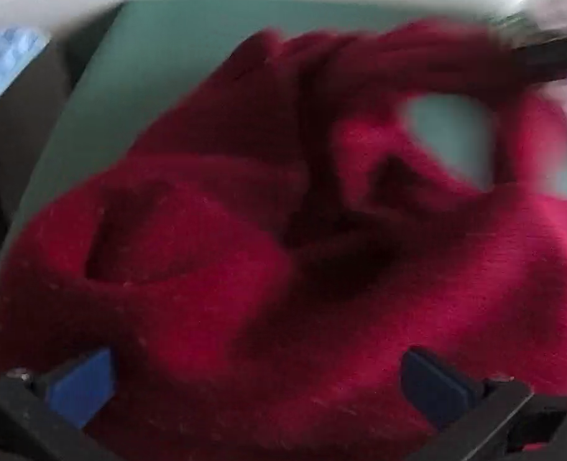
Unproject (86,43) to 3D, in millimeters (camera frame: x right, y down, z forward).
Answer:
(-289, -279, 609)

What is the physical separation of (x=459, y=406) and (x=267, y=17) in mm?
503

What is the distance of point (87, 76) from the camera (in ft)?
1.280

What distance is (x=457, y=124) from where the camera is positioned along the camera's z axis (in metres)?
0.373

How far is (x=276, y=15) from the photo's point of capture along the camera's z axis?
51.7 cm

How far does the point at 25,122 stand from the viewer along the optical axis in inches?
25.80

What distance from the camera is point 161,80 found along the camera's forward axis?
0.388 metres

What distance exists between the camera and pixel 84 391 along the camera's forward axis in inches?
4.40

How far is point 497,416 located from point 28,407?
0.092 m

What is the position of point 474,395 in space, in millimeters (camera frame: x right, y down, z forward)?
(46, 39, 100)

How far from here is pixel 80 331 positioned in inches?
5.52

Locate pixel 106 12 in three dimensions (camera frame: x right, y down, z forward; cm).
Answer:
(-24.9, -31.3, 58.0)

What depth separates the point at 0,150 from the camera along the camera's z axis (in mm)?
614

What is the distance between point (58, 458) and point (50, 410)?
0.055ft

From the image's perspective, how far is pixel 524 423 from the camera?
83 mm

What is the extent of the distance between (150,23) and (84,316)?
0.440 m
